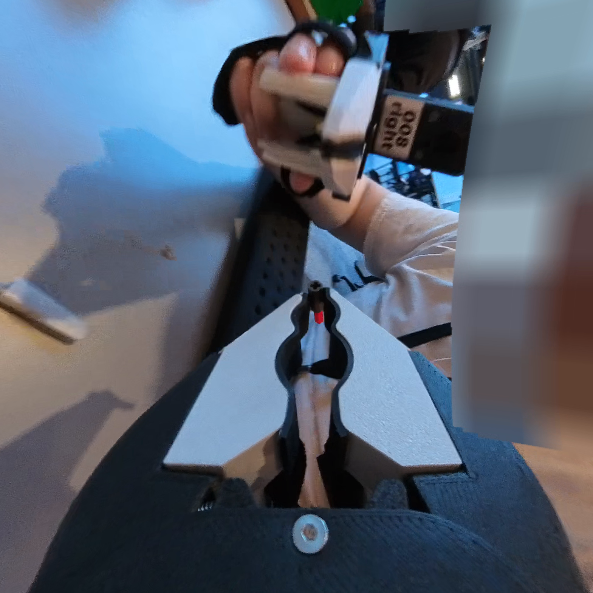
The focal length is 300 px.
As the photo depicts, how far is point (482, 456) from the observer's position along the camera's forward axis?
0.197ft

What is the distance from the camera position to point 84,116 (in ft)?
0.736

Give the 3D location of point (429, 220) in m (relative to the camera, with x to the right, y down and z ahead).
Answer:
(0.195, -0.110, 0.440)

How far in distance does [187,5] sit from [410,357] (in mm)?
449

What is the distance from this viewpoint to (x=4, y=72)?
19.2 cm

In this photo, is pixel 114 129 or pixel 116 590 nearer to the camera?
pixel 116 590

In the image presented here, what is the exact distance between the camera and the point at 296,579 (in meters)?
0.042

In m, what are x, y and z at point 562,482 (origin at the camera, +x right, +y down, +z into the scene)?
(0.243, 0.170, 0.247)

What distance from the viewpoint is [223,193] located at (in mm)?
328

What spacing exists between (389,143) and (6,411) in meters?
0.293

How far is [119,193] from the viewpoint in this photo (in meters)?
0.229

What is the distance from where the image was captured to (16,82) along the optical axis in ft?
0.640

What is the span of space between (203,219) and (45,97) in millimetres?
120

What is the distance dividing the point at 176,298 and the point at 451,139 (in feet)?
0.782

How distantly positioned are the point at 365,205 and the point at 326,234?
0.089 m

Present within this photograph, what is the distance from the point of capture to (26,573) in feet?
0.442

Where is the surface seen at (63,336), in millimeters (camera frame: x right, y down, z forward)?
(-125, 23, 174)

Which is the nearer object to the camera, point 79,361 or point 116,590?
point 116,590

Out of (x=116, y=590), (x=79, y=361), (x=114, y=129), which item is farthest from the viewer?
(x=114, y=129)

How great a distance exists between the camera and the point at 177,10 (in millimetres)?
344

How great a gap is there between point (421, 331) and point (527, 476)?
30.1 cm

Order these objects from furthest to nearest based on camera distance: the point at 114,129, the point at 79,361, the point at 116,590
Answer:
1. the point at 114,129
2. the point at 79,361
3. the point at 116,590
